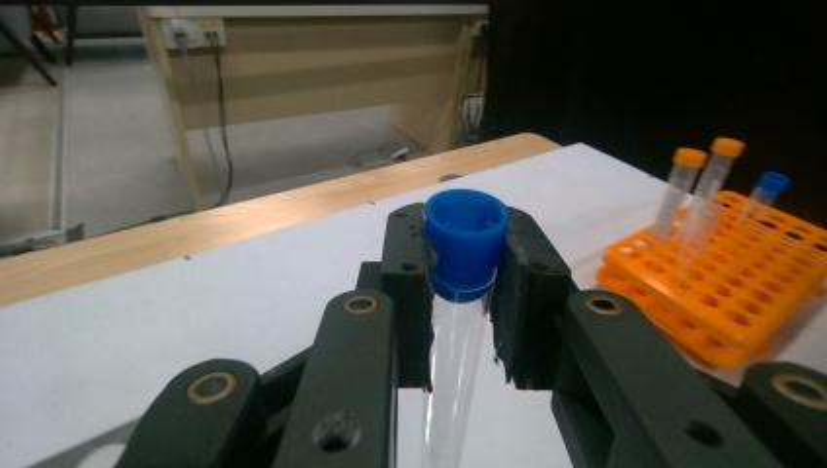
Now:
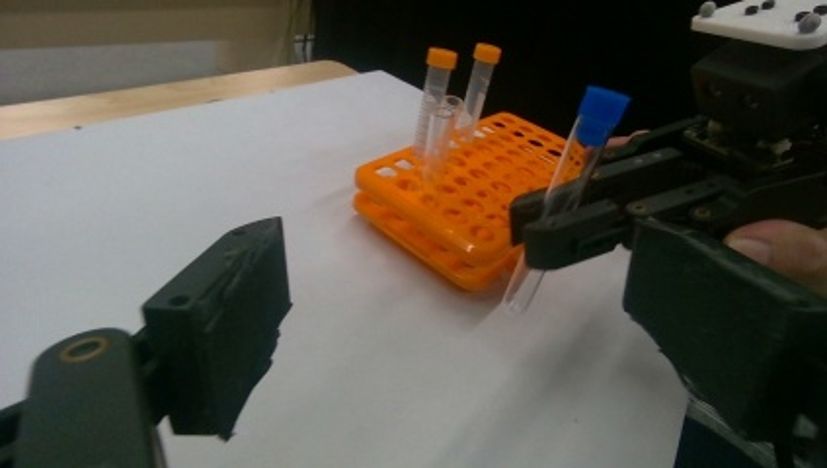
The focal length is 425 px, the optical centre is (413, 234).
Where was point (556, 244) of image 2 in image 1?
out of view
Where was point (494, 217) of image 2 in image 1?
[746, 303]
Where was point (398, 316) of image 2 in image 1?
hidden
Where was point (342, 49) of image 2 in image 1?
[512, 109]
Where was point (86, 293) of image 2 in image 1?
hidden
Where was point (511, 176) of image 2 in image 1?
[752, 260]
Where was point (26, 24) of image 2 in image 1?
[271, 103]
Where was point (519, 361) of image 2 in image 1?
hidden
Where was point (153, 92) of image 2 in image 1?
[403, 169]
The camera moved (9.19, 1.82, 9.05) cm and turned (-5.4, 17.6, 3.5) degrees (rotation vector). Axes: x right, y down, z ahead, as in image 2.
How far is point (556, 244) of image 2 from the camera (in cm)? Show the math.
Match in image 1: out of view, so can't triangulate
Depth by eye ≈ 17.4 cm
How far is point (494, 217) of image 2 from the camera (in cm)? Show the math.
Match in image 1: (746, 303)
Lens distortion: small
Corrected for the turn = (746, 303) rotated by (5.4, -17.6, -3.5) degrees = (572, 241)
Parallax in x = 572 - 494 = 78 px
Pixels from centre = 572 - 413 = 159 px
Depth = (focal length × move right - pixels from centre × move ahead) / parallax = (425 × 9.19 - 159 × 9.05) / 78 = (3905.75 - 1438.95) / 78 = 2466.8 / 78 = 31.6 cm
